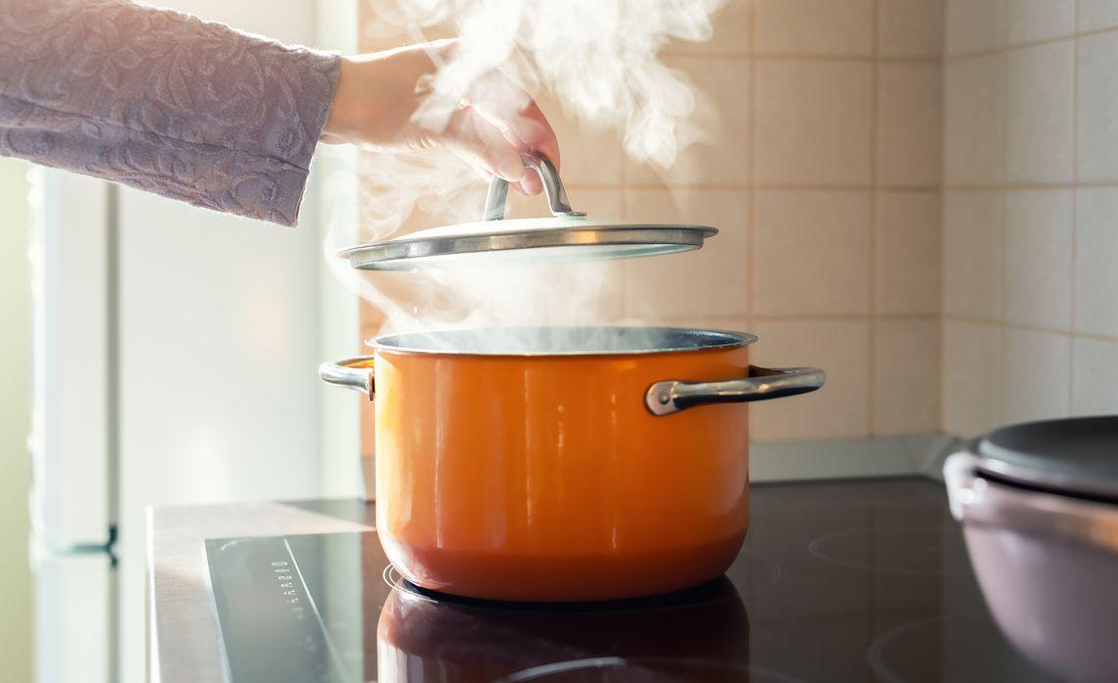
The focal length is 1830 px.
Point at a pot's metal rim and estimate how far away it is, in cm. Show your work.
Pixel: (680, 332)
Edge pixels: (365, 342), (753, 339)
Apparent size = √((753 - 365)² + (342 - 339)²) = 388 px
True size ≈ 22.6 cm
Distance = focal length × true size / apparent size = 1830 × 22.6 / 388 = 106.6 cm
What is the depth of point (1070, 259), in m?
1.278
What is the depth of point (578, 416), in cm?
95.8
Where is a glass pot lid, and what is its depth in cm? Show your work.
Pixel: (527, 235)
Edge pixels: (338, 255), (711, 228)
Apparent size = √((711 - 338)² + (255 - 228)²) = 374 px
True size ≈ 19.9 cm
Distance = focal length × true size / apparent size = 1830 × 19.9 / 374 = 97.4 cm
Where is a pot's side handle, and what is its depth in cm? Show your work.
Pixel: (734, 388)
Edge pixels: (644, 402), (825, 377)
Apparent size = √((825 - 644)² + (402 - 377)²) = 183 px
True size ≈ 9.6 cm
Distance = focal length × true size / apparent size = 1830 × 9.6 / 183 = 96.0 cm
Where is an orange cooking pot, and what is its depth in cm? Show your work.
Pixel: (562, 458)
Edge pixels: (380, 462), (822, 381)
Apparent size = √((822 - 380)² + (462 - 381)²) = 449 px
True size ≈ 23.9 cm
Distance = focal length × true size / apparent size = 1830 × 23.9 / 449 = 97.4 cm
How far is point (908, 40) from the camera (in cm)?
143.8
